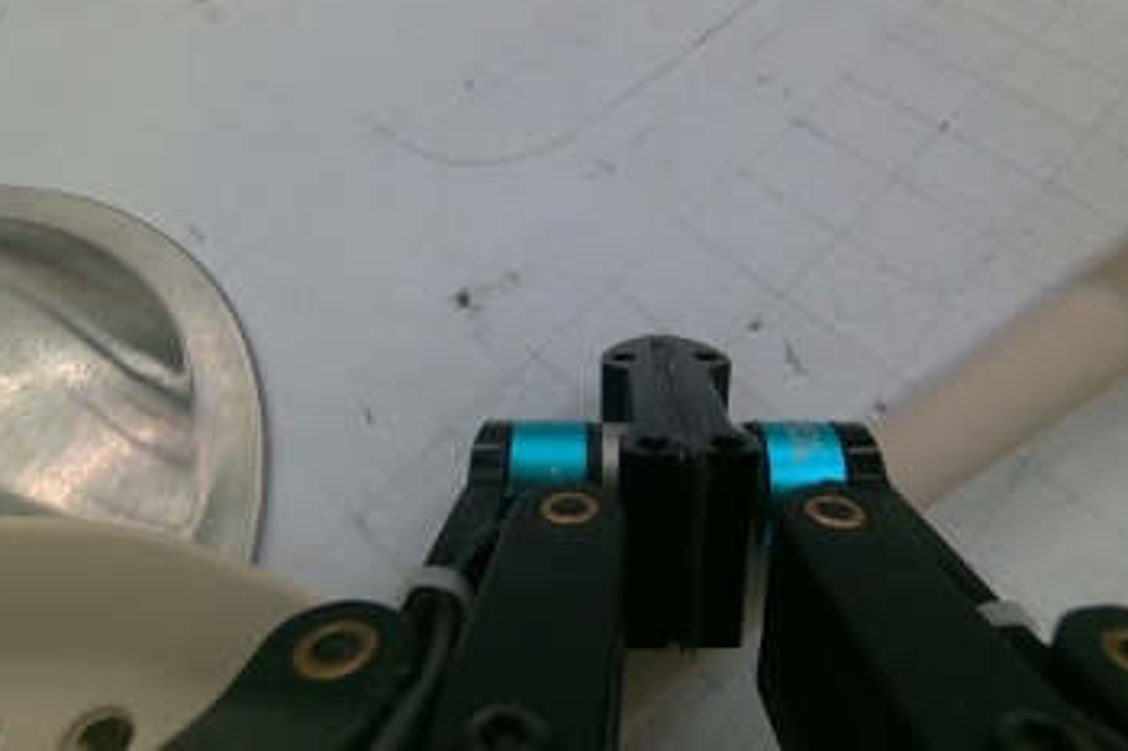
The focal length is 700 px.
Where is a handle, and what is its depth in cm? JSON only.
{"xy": [1103, 320], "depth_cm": 12.3}
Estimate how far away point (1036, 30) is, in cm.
16.2
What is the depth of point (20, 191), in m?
0.14
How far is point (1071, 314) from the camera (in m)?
0.12
